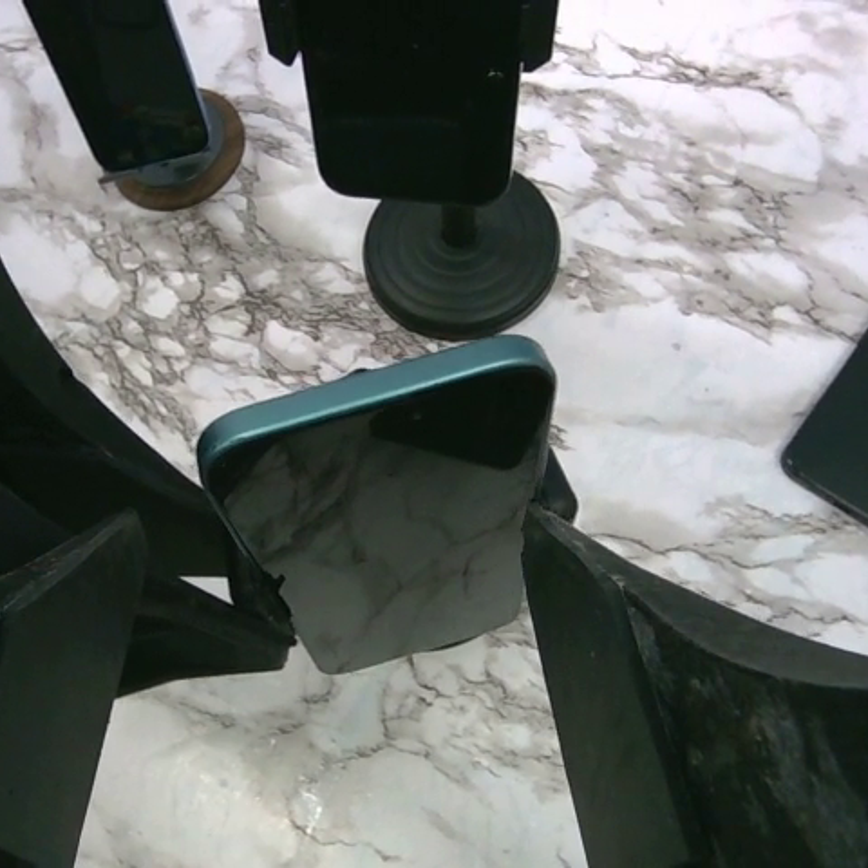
I need to center on the black stand at pixel (456, 272). Shift left or right?
right
Question for the scene: gripper goes 10 centimetres ahead in its facing direction — is the black stand at pixel (456, 272) still beyond it?
yep
How far are the pincers' tips from the phone stand at pixel (167, 140), in cm? No need to be exact. Just the number.
34
